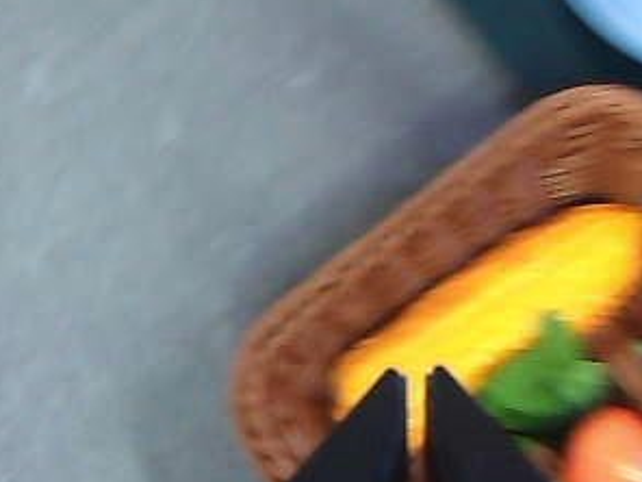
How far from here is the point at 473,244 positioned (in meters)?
0.391

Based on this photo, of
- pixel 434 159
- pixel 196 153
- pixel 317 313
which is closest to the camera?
pixel 317 313

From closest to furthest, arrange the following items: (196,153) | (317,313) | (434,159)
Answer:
(317,313) < (434,159) < (196,153)

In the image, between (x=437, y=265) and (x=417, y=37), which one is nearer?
(x=437, y=265)

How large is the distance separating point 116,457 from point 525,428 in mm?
190

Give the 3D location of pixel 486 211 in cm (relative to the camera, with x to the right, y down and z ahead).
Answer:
(6.5, -1.1, 38.4)

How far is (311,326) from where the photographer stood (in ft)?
1.260

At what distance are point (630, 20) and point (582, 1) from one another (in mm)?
35

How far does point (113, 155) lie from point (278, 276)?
0.362 ft

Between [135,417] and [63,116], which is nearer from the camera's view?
[135,417]

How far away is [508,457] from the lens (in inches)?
4.03

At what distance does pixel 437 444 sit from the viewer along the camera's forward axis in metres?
0.107

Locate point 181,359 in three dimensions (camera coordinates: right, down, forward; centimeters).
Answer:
(-6.2, 5.2, 45.9)

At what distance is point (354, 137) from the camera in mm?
462

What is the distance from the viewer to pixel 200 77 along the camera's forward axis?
49.6 centimetres

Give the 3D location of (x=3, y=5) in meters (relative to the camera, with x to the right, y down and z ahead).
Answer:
(-0.170, -0.127, 0.545)

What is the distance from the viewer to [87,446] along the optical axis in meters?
0.462

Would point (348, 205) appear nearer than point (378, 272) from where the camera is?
No

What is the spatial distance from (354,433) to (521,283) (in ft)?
0.853

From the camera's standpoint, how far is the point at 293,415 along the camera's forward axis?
0.379 metres

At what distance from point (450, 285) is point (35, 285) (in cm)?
21.7

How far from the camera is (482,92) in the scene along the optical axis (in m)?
0.448

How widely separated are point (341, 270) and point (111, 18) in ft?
0.741
